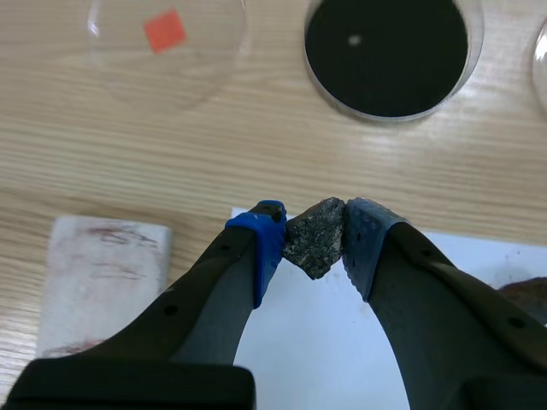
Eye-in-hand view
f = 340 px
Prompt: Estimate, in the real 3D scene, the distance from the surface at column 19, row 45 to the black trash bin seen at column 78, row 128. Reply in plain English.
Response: The camera can't see the black trash bin from here.

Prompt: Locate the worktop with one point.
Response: column 257, row 154

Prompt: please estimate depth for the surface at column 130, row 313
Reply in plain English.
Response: Maybe 172 mm.

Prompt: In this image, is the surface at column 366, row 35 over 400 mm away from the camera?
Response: No.

